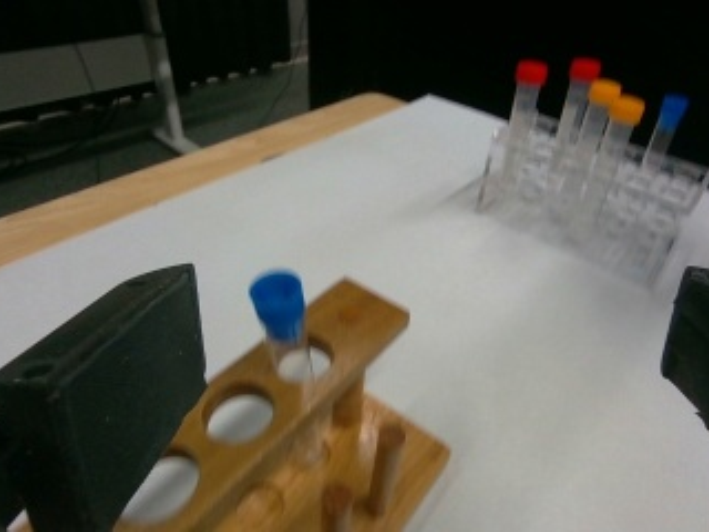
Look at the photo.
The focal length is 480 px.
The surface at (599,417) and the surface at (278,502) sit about 17.7cm from each other.
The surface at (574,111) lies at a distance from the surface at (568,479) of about 28.8cm.
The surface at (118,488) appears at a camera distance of 6.7cm.
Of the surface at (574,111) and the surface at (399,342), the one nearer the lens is the surface at (399,342).
